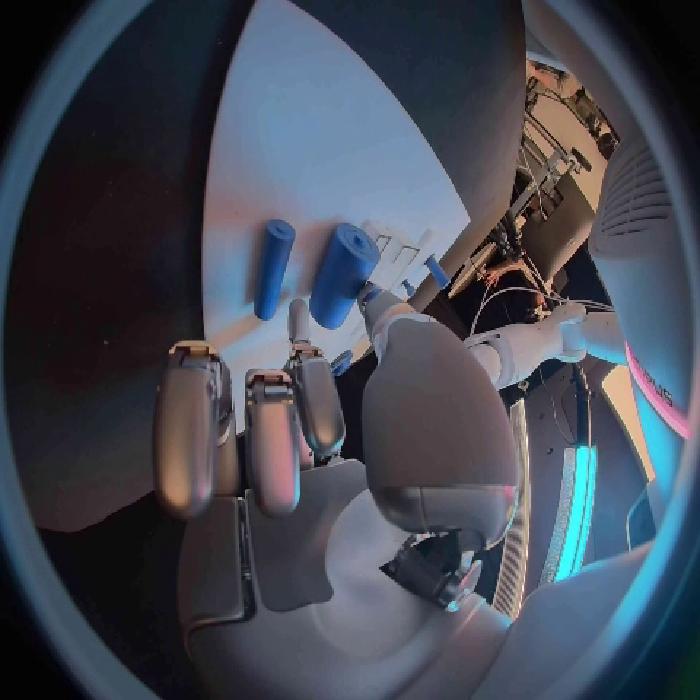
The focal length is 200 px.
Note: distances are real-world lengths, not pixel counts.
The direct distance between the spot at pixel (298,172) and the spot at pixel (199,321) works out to 0.091 m.
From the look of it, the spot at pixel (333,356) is 0.346 m from the camera.
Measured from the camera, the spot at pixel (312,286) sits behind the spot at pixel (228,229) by 0.079 m.
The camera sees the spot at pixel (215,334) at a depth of 0.114 m.
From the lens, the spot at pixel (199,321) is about 0.103 m away.
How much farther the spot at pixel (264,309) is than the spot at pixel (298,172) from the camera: 0.034 m.
